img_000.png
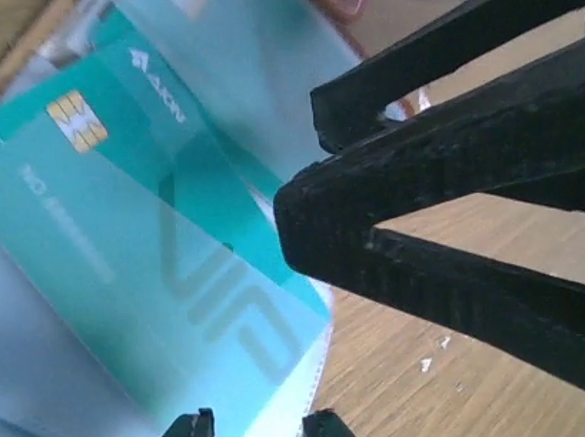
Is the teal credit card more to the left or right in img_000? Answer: Left.
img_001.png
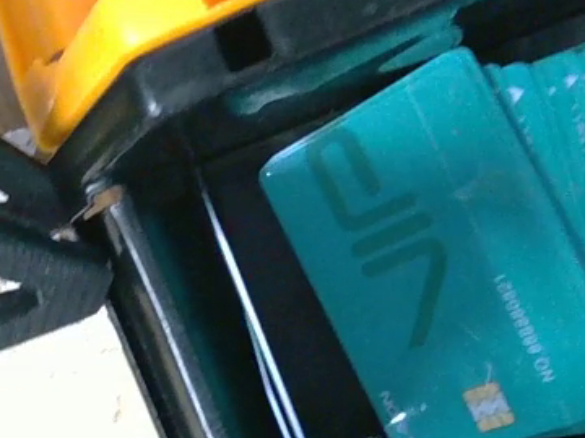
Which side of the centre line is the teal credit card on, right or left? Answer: Right.
